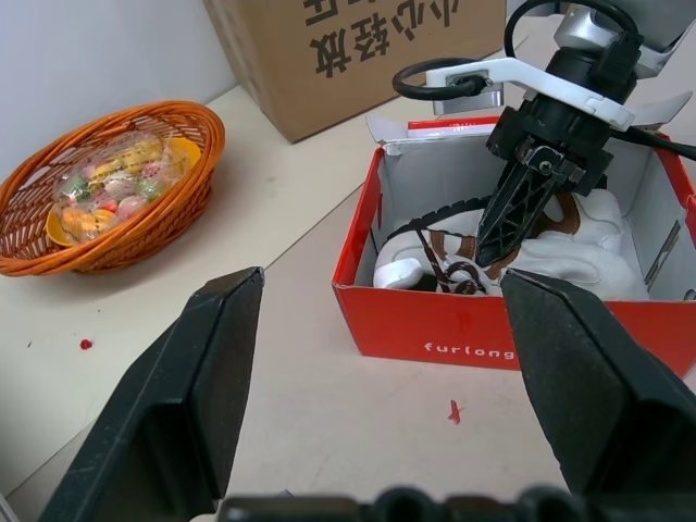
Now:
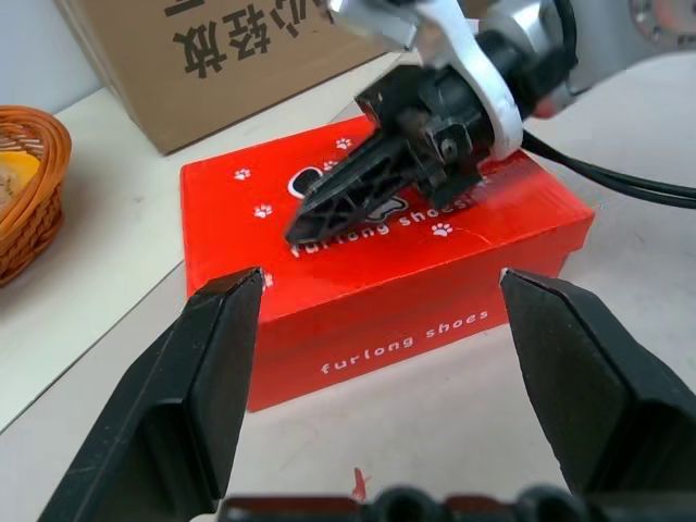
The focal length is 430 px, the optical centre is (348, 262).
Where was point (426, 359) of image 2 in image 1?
hidden
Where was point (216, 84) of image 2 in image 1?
[340, 82]
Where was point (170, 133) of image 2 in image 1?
[299, 124]
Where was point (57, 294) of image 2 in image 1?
[210, 251]
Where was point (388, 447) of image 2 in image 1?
[481, 387]
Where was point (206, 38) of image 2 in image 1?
[335, 43]
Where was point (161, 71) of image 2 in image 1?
[297, 71]
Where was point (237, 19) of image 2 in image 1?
[363, 25]
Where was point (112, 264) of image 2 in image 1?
[252, 230]
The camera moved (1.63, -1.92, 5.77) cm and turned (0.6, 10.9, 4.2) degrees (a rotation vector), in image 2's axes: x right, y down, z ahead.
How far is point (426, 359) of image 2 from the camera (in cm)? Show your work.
In image 1: hidden, so can't triangulate
Depth by eye ≈ 25.9 cm
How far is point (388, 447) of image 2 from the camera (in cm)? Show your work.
In image 1: (481, 387)
Lens distortion: small
Without the rotation = (481, 387) rotated by (-0.6, -10.9, -4.2) degrees = (404, 380)
Shift in y = 380 - 447 = -67 px
Pixels from centre = 380 - 262 = 118 px
Depth = (focal length × move down - pixels from centre × move ahead) / shift = (430 × (-1.92) - 118 × 5.77) / (-67) = (-825.6 - 680.86) / (-67) = -1506.46 / (-67) = 22.5 cm
